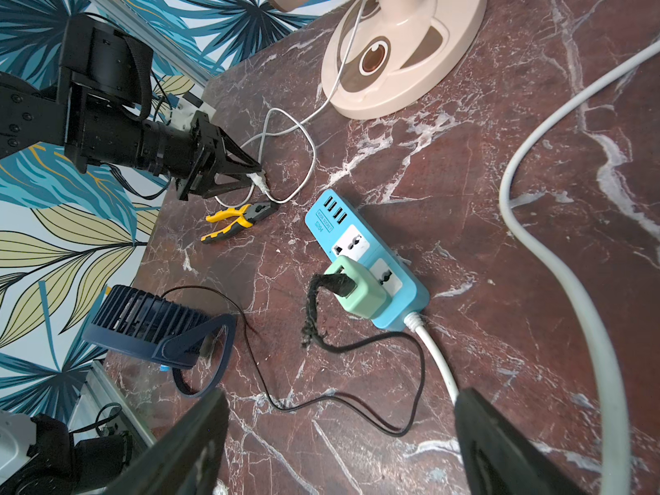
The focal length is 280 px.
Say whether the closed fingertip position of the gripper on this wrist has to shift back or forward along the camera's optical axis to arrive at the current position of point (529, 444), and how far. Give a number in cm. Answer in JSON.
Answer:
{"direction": "back", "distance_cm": 2.9}

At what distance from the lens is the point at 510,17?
274 mm

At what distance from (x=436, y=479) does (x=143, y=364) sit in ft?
1.75

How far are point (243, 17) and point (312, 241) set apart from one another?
1.721 feet

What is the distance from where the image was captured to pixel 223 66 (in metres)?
0.74

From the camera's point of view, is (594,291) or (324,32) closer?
(594,291)

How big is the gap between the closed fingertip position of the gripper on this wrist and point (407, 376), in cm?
16.9

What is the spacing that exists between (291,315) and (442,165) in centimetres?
23.3

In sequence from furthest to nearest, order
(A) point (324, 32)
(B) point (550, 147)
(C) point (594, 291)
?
1. (A) point (324, 32)
2. (B) point (550, 147)
3. (C) point (594, 291)

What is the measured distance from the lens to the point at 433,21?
30.1 cm

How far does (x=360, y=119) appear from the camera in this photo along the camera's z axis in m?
0.36

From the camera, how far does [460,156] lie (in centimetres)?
26.7

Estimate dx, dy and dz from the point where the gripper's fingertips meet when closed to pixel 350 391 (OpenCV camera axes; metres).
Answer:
(0.016, 0.080, 0.174)

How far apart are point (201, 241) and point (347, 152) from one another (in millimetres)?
303

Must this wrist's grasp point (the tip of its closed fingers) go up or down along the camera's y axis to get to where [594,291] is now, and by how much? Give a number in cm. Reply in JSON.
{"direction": "up", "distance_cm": 2.1}

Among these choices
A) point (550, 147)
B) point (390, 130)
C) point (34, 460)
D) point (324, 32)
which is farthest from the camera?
point (324, 32)

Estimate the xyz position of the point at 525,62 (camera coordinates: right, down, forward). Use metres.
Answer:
(0.184, -0.162, 0.252)

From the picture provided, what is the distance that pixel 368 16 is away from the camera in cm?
36.5

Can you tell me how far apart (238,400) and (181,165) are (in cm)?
28.4

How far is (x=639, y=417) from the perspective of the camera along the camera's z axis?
0.515 feet

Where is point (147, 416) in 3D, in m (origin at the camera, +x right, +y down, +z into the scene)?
(-0.300, 0.260, 0.474)

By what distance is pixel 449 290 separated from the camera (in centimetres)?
23.9

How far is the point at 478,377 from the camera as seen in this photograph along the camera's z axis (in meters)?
0.21

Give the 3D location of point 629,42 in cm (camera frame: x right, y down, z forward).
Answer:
(23.5, -14.9, 20.7)

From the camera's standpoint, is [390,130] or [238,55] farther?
[238,55]

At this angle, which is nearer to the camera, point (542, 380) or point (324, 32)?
point (542, 380)

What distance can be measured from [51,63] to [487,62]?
31.87 inches
